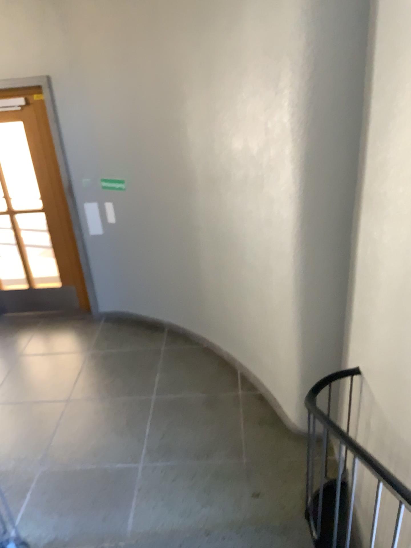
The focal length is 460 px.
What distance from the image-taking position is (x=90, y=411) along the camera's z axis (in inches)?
146

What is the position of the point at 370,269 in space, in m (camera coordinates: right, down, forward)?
(0.83, 0.01, 2.30)

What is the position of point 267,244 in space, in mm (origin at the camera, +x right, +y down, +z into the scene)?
(435, -165, 3160)

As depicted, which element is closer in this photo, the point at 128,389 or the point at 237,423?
the point at 237,423

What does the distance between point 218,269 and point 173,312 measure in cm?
97

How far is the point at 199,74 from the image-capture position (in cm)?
328

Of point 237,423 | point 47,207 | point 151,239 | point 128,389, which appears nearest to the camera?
point 237,423

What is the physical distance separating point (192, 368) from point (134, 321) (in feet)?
3.52

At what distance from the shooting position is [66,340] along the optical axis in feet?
15.3

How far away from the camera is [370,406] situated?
2.39 m

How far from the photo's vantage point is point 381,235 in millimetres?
2154

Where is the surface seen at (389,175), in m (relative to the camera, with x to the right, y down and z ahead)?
(0.81, -0.41, 2.01)

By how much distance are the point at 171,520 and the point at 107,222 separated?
2.79 meters

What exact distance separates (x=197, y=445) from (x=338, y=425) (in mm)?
1024

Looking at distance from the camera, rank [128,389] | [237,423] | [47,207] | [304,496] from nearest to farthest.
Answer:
1. [304,496]
2. [237,423]
3. [128,389]
4. [47,207]

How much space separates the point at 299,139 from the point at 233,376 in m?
2.22

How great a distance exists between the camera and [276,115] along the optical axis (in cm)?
265

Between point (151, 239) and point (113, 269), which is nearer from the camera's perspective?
point (151, 239)

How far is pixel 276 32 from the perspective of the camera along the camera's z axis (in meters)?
2.45

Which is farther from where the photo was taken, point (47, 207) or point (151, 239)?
point (47, 207)

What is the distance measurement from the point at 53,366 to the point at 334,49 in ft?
11.5

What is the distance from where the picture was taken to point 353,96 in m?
2.29

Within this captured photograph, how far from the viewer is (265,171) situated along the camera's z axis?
293 cm
